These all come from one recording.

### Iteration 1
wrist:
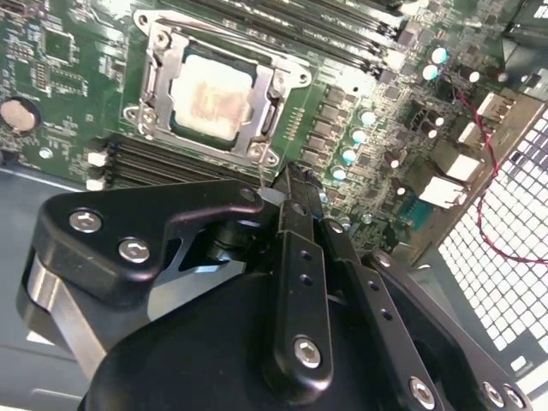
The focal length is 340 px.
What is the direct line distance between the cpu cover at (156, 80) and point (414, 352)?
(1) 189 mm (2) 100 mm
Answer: (1) 189 mm
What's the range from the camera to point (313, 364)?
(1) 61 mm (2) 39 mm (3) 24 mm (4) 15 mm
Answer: (1) 61 mm
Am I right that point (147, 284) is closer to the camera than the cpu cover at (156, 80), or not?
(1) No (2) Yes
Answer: (2) Yes

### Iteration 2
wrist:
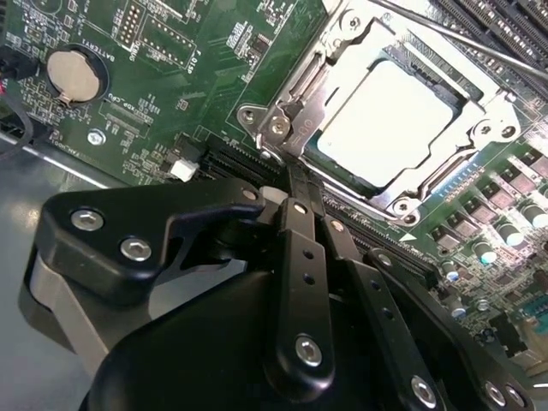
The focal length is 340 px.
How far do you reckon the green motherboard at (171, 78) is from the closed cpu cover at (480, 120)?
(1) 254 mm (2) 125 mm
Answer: (2) 125 mm
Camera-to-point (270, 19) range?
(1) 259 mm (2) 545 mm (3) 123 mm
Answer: (3) 123 mm
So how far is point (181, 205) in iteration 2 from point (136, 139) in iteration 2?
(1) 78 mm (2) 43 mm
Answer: (1) 78 mm
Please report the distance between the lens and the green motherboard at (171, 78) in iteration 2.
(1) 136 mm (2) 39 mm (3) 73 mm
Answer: (1) 136 mm
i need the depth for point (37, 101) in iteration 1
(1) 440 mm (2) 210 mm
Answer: (2) 210 mm
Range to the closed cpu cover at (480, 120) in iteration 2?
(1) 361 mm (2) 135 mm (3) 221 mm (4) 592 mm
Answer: (2) 135 mm
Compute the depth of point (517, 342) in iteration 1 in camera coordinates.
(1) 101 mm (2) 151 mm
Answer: (2) 151 mm
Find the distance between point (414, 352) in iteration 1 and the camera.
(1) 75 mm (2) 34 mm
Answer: (1) 75 mm
